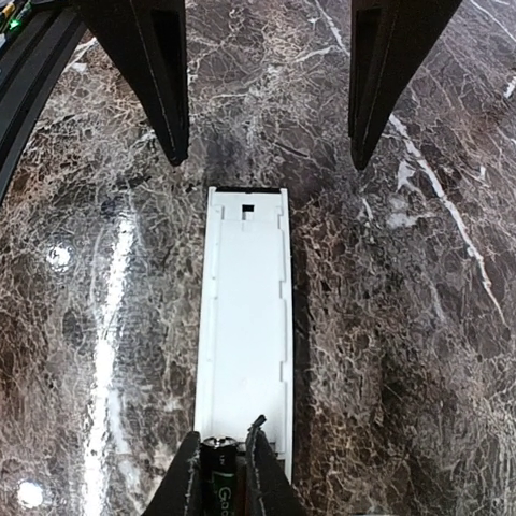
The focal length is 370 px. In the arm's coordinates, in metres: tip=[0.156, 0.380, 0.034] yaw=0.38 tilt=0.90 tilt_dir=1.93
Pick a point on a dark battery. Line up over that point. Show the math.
Dark battery: pixel (218, 450)
Where the gripper would land: (222, 441)
Offset right in the image ~ -0.001 m
Offset up in the image ~ -0.001 m
Image right, in the arm's axes = (cos(yaw), sin(yaw)) = (cos(0.38), sin(0.38)) = (0.929, 0.371)
Image up, in the arm's axes = (-sin(yaw), cos(yaw)) = (-0.371, 0.929)
Move = offset right * image right + offset up * image up = -0.001 * (0.929, 0.371) + (-0.001) * (-0.371, 0.929) = (-0.001, -0.001) m
Goal = tip + move = (0.156, 0.380) + (-0.001, -0.001) = (0.155, 0.379) m
Distance to move = sqrt((-0.001)**2 + (-0.001)**2) = 0.001 m
Already lined up (within 0.02 m)? 0.001 < 0.02, so yes
